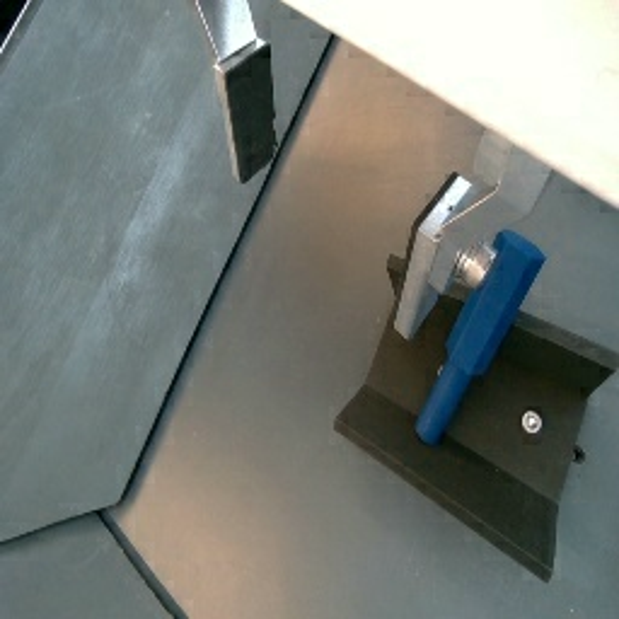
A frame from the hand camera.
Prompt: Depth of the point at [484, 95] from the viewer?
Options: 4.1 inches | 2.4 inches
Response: 2.4 inches

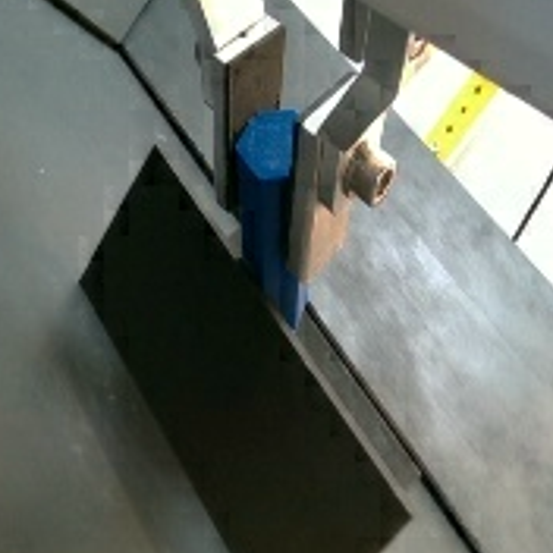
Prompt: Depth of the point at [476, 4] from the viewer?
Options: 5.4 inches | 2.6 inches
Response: 2.6 inches

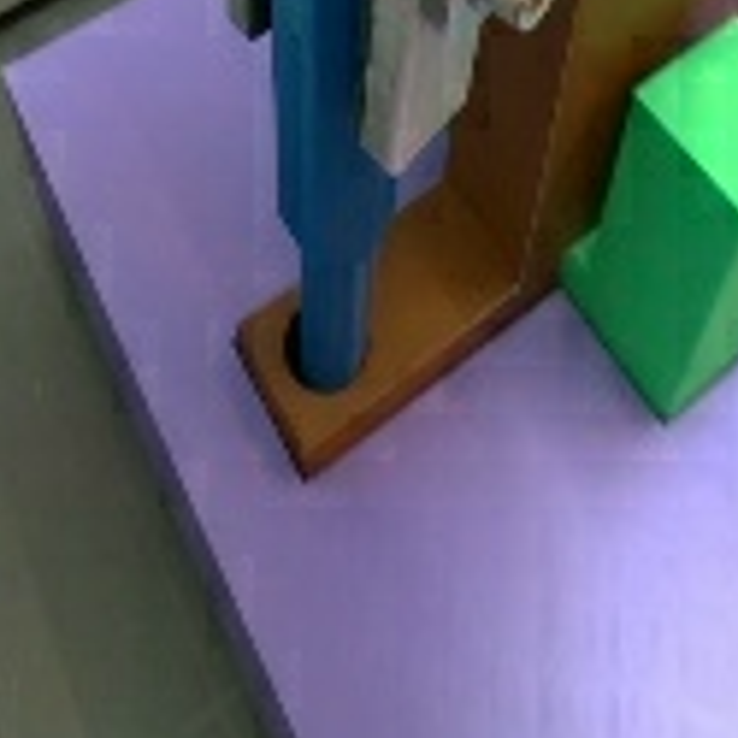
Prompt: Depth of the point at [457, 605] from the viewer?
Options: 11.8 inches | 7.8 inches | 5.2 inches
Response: 7.8 inches

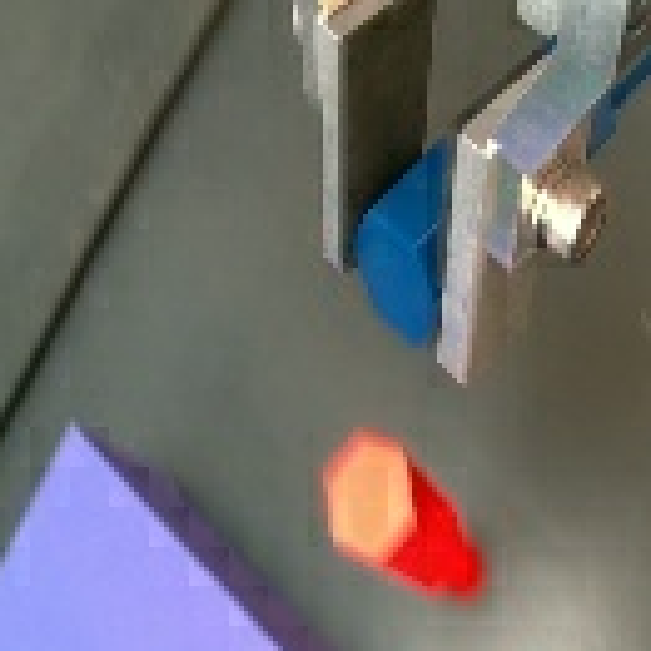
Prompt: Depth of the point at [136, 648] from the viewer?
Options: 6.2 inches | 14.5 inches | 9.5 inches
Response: 9.5 inches

